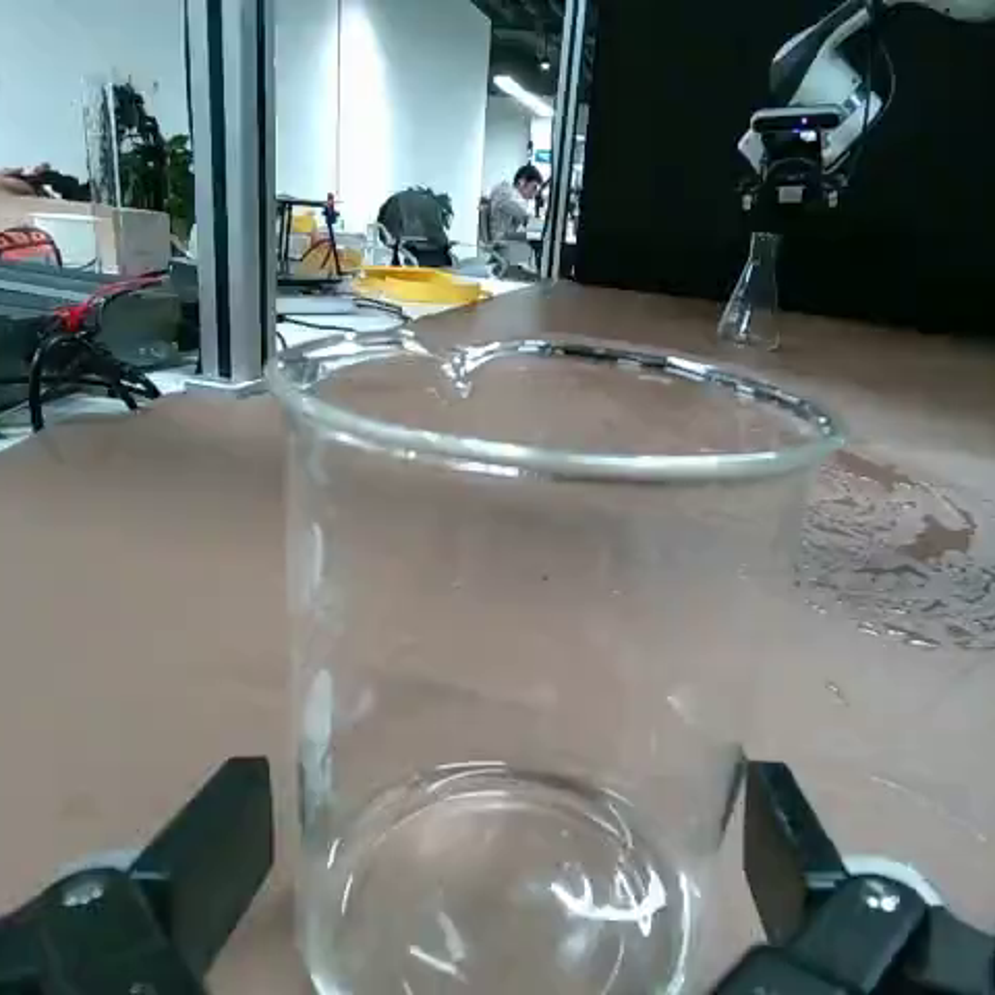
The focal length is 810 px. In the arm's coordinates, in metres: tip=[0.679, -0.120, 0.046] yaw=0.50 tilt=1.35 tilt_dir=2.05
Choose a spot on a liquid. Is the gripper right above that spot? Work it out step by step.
Liquid: pixel (484, 875)
Where the gripper would land: (506, 855)
Error right in the image: about -0.004 m
Error up in the image: about -0.003 m
Image right, in the arm's axes = (cos(yaw), sin(yaw)) = (cos(0.50), sin(0.50)) = (0.878, 0.479)
Image up, in the arm's axes = (-sin(yaw), cos(yaw)) = (-0.479, 0.878)
Move = error right * image right + error up * image up = -0.004 * (0.878, 0.479) + (-0.003) * (-0.479, 0.878) = (-0.002, -0.005) m
Target = tip + move = (0.679, -0.120) + (-0.002, -0.005) = (0.677, -0.125) m
Distance to move = sqrt((-0.002)^2 + (-0.005)^2) = 0.005 m
Lined up (within 0.02 m)? 0.005 < 0.02, so yes
